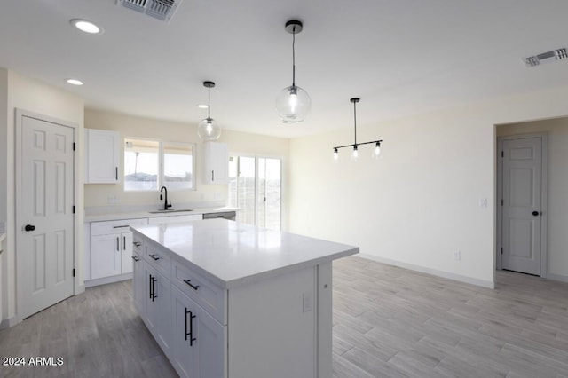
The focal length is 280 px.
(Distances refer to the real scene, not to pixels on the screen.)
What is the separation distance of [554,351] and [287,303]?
248cm

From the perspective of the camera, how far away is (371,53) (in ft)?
8.03

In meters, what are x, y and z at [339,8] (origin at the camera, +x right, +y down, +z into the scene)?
(0.36, -1.18, 1.81)

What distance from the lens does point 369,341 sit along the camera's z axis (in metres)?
2.53

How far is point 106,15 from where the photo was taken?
189 centimetres

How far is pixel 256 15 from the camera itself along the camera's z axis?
189 cm

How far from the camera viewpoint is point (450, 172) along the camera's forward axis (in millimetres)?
4180

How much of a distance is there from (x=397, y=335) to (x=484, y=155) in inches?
110

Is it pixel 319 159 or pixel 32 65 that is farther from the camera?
pixel 319 159

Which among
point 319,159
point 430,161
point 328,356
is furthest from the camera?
point 319,159

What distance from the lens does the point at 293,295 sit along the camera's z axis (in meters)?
1.66

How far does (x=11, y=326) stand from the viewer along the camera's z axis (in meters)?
2.80

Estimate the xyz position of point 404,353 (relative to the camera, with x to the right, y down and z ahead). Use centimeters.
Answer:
(101, 139, 235)

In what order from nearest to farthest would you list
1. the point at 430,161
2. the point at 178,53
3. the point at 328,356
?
1. the point at 328,356
2. the point at 178,53
3. the point at 430,161

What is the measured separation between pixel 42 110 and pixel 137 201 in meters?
1.95

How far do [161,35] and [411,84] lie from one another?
2.64 meters

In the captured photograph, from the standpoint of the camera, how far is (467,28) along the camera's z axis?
205cm

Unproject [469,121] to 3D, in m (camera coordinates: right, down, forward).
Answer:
(2.65, -0.97, 3.96)

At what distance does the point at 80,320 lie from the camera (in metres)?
2.93

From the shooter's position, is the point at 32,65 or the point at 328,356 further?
the point at 32,65

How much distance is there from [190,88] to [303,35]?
1.73m

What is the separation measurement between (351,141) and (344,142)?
159mm
